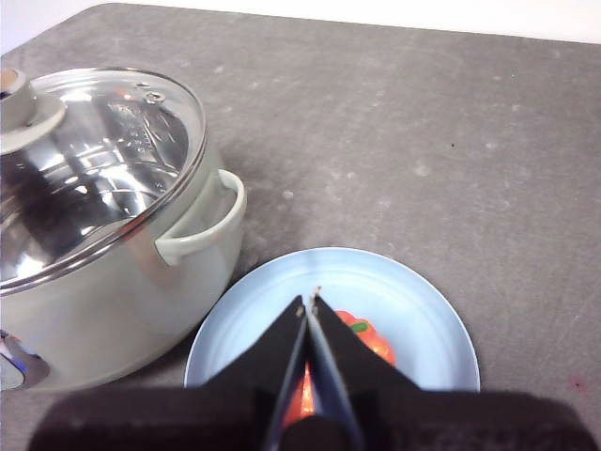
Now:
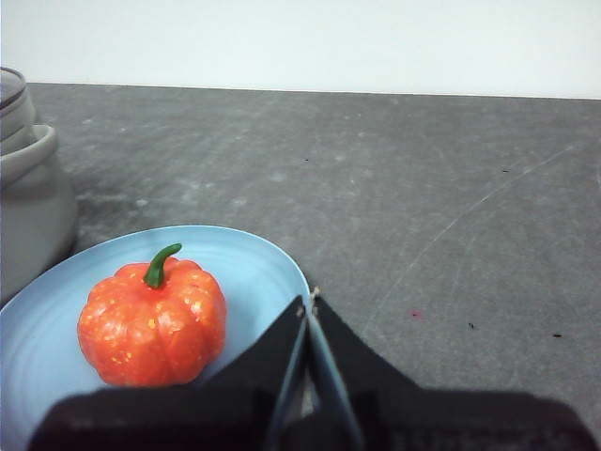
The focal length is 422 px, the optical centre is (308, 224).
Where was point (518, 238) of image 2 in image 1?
out of view
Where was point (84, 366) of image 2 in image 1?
hidden
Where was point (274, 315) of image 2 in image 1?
[433, 363]
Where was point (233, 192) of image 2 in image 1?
[376, 187]
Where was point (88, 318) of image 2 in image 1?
hidden
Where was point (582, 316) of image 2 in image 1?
out of view
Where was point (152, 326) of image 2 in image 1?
hidden
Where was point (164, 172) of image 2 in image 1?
[304, 152]
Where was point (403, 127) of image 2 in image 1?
[567, 100]
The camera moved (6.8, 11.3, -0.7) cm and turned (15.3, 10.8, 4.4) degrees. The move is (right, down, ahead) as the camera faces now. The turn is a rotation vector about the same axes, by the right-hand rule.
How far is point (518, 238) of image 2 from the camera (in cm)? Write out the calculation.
Match in image 1: out of view, so can't triangulate
Depth: about 36.0 cm
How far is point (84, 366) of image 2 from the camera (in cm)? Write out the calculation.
Match in image 1: hidden, so can't triangulate
Depth: about 26.3 cm
